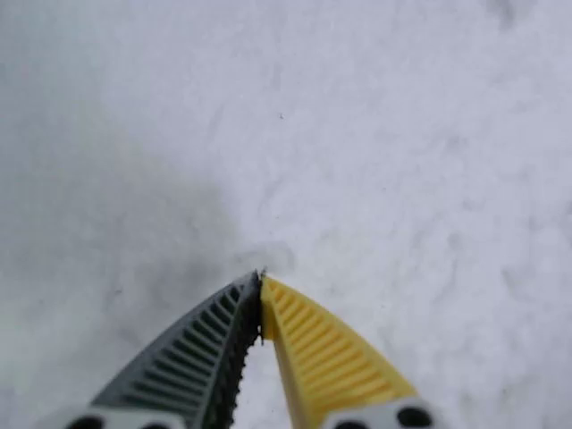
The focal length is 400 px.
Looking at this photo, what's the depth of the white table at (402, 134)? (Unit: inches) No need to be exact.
6 inches

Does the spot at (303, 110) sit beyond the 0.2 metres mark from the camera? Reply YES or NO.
NO

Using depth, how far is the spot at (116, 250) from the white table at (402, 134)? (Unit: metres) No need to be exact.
0.11 metres

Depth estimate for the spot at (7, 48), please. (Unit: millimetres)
135 millimetres

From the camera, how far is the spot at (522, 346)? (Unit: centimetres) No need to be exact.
16 centimetres

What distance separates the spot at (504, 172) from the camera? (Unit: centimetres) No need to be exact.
16 centimetres

